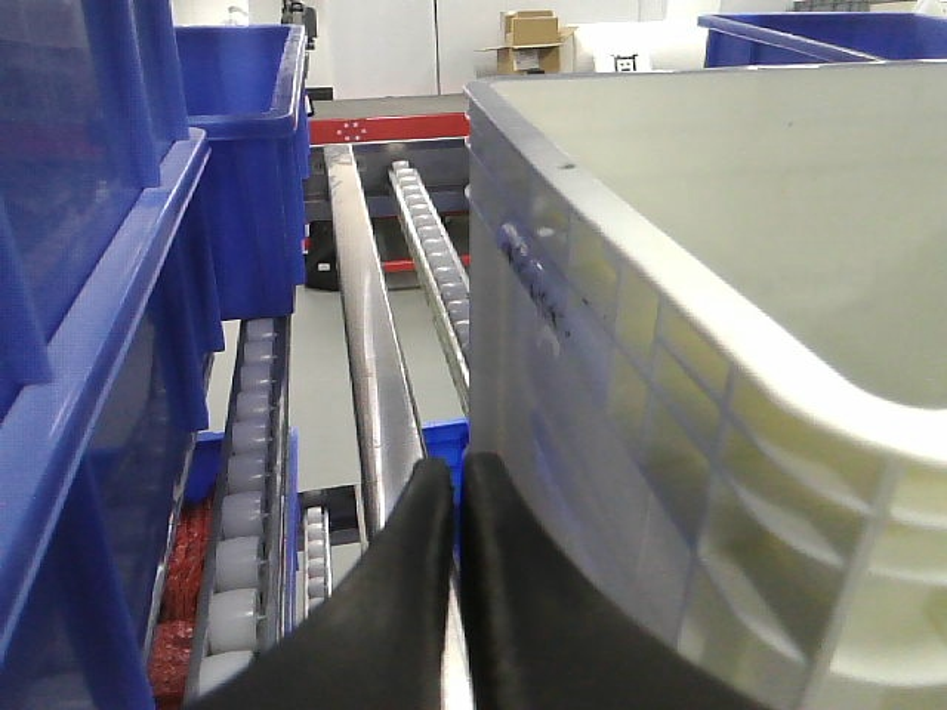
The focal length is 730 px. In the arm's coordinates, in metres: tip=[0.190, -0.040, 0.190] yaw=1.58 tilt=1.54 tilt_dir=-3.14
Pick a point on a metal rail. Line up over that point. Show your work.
Metal rail: at (370, 370)
Going straight down, the gripper lands at: (458, 625)
Offset right in the image ≈ -0.055 m
Offset up in the image ≈ 0.354 m
Image right, in the arm's axes = (cos(yaw), sin(yaw)) = (cos(1.58), sin(1.58)) = (-0.009, 1.000)
Image up, in the arm's axes = (-sin(yaw), cos(yaw)) = (-1.000, -0.009)
Move = offset right × image right + offset up × image up = -0.055 × (-0.009, 1.000) + 0.354 × (-1.000, -0.009) = (-0.354, -0.058) m
New position = tip + move = (0.190, -0.040) + (-0.354, -0.058) = (-0.164, -0.098) m
Length of the move = √((-0.354)² + (-0.058)²) = 0.359 m
Lined up before moving (within 0.02 m)? 0.359 ≥ 0.02, so no
